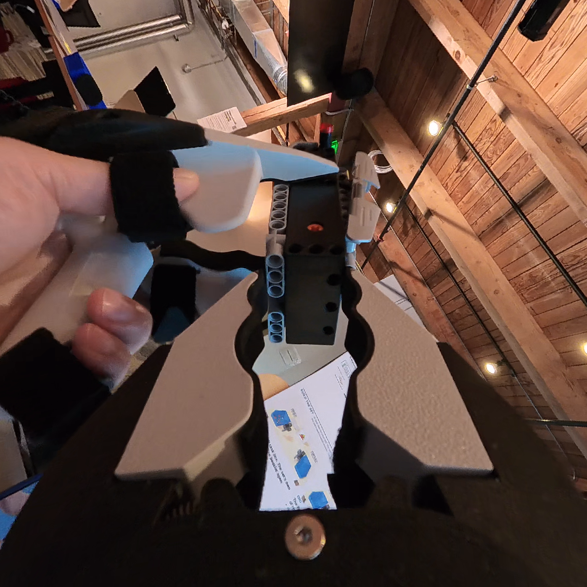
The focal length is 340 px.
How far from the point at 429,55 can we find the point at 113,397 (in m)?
3.781

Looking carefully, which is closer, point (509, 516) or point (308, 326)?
point (509, 516)

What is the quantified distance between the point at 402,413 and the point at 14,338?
4.85 inches

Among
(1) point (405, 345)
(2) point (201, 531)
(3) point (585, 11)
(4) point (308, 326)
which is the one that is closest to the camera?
(2) point (201, 531)

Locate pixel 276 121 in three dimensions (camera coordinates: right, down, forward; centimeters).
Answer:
(-16.8, -182.8, 367.1)

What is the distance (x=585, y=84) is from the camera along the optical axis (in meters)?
1.989

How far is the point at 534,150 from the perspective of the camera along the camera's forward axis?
84.29 inches

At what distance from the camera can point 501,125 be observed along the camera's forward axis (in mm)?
2594

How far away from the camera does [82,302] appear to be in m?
0.125

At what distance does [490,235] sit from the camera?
10.293ft

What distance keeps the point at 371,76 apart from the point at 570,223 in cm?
222.6

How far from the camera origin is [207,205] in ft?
0.453

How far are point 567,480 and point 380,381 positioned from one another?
38 millimetres

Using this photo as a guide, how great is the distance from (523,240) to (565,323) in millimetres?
785

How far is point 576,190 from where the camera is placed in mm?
2009

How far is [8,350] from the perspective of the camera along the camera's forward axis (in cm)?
11.3

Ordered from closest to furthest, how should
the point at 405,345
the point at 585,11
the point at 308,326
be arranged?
the point at 405,345 → the point at 308,326 → the point at 585,11

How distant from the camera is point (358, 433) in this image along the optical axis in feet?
0.229

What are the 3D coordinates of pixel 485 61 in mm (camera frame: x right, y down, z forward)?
(1186, -1422, 2056)

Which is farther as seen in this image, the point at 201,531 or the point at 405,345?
the point at 405,345

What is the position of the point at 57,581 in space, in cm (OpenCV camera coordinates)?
(-3.4, 4.2, 5.0)

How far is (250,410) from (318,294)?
0.244 ft
